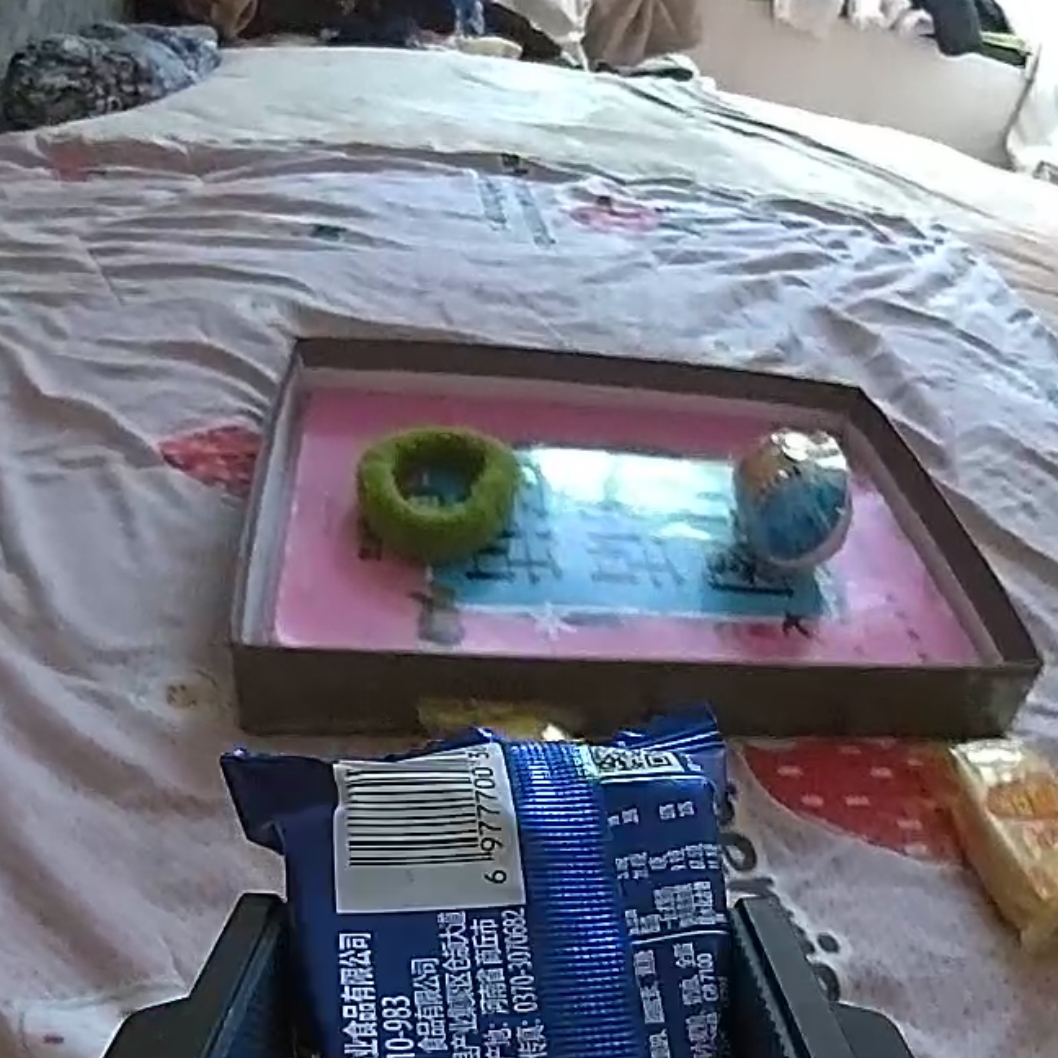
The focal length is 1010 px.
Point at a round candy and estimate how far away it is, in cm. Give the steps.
Location: (792, 485)
Edge pixels: (735, 500), (853, 500)
Apparent size = 853 - 735 = 118 px
Real size ≈ 5.0 cm
Depth = focal length * real size / apparent size = 1010 * 5.0 / 118 = 42.8 cm
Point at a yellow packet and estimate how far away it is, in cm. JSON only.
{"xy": [1037, 853], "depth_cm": 28.5}
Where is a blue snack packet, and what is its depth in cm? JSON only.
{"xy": [511, 941], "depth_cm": 11.1}
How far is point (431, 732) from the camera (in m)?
0.320
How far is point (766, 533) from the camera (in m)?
0.407
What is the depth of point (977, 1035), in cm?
25.4
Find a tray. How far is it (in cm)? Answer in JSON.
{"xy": [619, 603], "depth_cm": 39.7}
